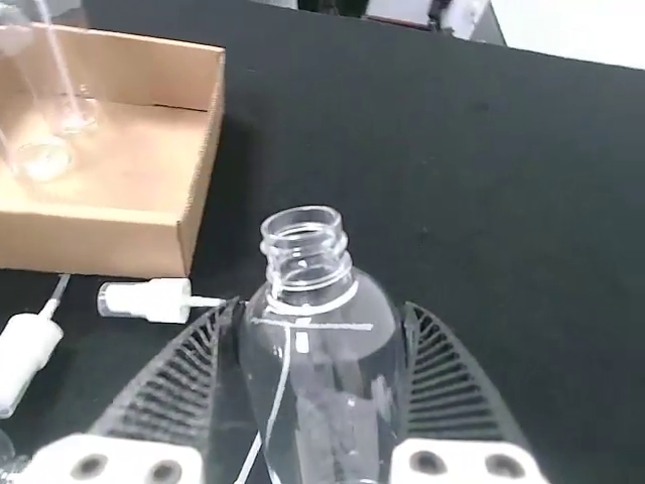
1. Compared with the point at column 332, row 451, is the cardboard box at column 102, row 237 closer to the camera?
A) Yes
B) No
B
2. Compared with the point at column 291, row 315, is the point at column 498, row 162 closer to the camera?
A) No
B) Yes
A
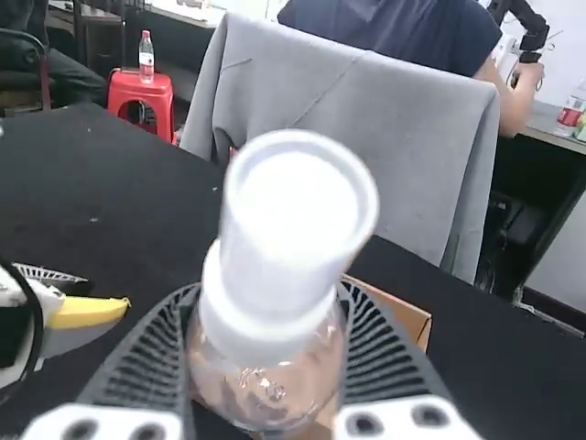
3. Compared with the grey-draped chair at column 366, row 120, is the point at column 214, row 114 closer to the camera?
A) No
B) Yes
A
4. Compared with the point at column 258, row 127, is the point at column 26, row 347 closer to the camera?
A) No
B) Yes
B
